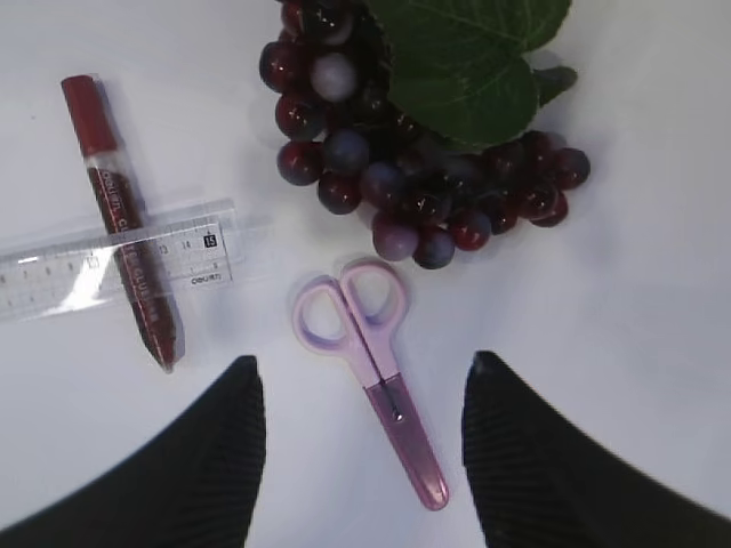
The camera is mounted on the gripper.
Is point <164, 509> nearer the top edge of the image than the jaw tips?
no
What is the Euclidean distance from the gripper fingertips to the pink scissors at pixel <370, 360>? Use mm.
about 139 mm
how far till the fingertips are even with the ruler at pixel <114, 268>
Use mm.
about 117 mm
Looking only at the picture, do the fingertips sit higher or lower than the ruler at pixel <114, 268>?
lower
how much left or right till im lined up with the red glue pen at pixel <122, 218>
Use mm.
98 mm left
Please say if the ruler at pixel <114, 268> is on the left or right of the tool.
left
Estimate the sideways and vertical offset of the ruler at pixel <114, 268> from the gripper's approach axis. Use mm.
102 mm left; 32 mm down
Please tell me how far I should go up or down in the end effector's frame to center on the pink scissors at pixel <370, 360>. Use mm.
79 mm down
